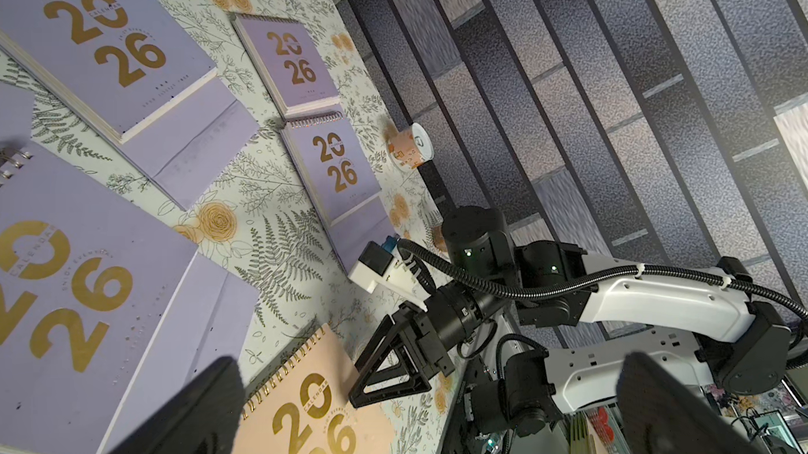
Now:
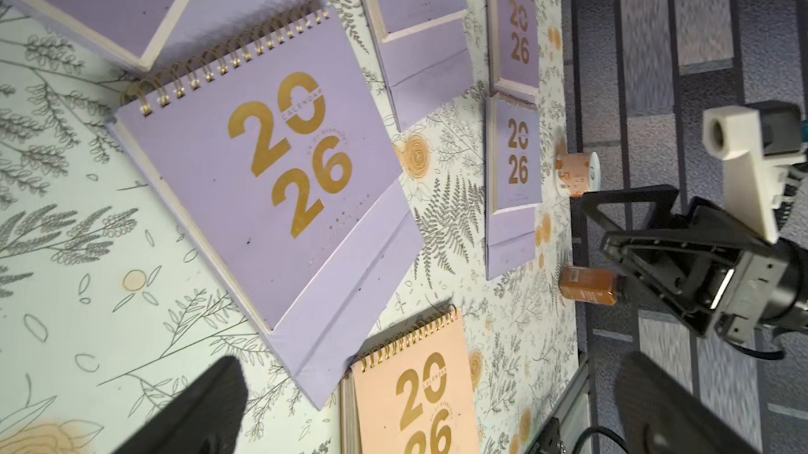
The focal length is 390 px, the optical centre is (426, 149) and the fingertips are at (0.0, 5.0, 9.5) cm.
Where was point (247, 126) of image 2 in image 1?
out of view
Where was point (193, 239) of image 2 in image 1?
out of view
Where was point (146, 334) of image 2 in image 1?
out of view
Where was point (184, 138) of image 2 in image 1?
out of view
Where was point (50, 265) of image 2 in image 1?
out of view
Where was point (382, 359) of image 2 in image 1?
[248, 413]
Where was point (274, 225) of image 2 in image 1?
[48, 373]
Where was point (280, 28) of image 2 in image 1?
out of view
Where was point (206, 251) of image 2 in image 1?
out of view
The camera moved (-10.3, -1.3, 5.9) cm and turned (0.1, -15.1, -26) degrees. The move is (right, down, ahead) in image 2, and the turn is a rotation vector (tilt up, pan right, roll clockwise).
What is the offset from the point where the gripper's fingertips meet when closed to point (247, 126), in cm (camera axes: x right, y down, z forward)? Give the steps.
Same point in image 1: out of view, so can't triangulate
Depth ≈ 22.1 cm
Right of the camera = (x - centre x) · depth / focal length = (247 - 426) · 22.1 / 390 = -10.1 cm
Down from the camera = (y - centre y) · depth / focal length = (126 - 149) · 22.1 / 390 = -1.3 cm
From the fingertips = (right, down, depth) - fingertips = (-10.1, -1.3, 22.1) - (0.0, 5.0, 9.5) = (-10.1, -6.3, 12.6) cm
Between the fingers? no
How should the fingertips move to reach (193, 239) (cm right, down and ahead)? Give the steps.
Same point in image 1: out of view, so can't triangulate
Depth ≈ 19.9 cm
Right of the camera ≈ -11.9 cm
Down from the camera ≈ 4.3 cm
From the fingertips = (right, down, depth) - fingertips = (-11.9, 4.3, 19.9) - (0.0, 5.0, 9.5) = (-11.9, -0.7, 10.4) cm
Between the fingers? no
